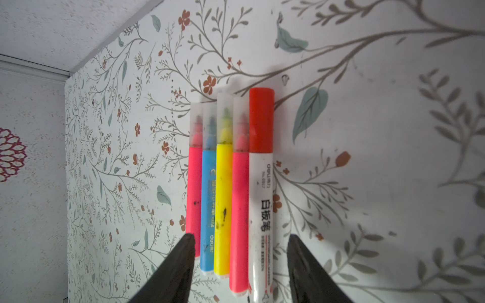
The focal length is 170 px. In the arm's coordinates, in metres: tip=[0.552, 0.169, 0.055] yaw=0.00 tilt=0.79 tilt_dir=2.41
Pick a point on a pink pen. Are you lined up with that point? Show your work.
Pink pen: at (193, 188)
Spot straight below the gripper: (253, 233)
Offset right in the picture ≈ -0.064 m
Offset up in the picture ≈ 0.018 m
Picture right, in the arm's axes = (cos(yaw), sin(yaw)) = (cos(0.00), sin(0.00)) = (1.000, 0.000)
Picture up, in the arm's axes = (-sin(yaw), cos(yaw)) = (0.000, 1.000)
Move = offset right × picture right + offset up × picture up = -0.064 × (1.000, 0.000) + 0.018 × (0.000, 1.000) = (-0.064, 0.018) m
New position = tip + move = (0.552, 0.169) + (-0.064, 0.018) = (0.488, 0.187) m
Length of the move = √((-0.064)² + 0.018²) = 0.066 m
Lined up (within 0.02 m)? 0.066 ≥ 0.02, so no
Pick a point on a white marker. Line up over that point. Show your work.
White marker: at (260, 197)
Spot straight below the gripper: (253, 233)
Offset right in the picture ≈ 0.005 m
Offset up in the picture ≈ 0.022 m
Picture right, in the arm's axes = (cos(yaw), sin(yaw)) = (cos(0.00), sin(0.00)) = (1.000, 0.000)
Picture up, in the arm's axes = (-sin(yaw), cos(yaw)) = (0.000, 1.000)
Move = offset right × picture right + offset up × picture up = 0.005 × (1.000, 0.000) + 0.022 × (0.000, 1.000) = (0.005, 0.022) m
New position = tip + move = (0.552, 0.169) + (0.005, 0.022) = (0.557, 0.191) m
Length of the move = √(0.005² + 0.022²) = 0.023 m
Lined up before moving (within 0.02 m)? 0.023 ≥ 0.02, so no
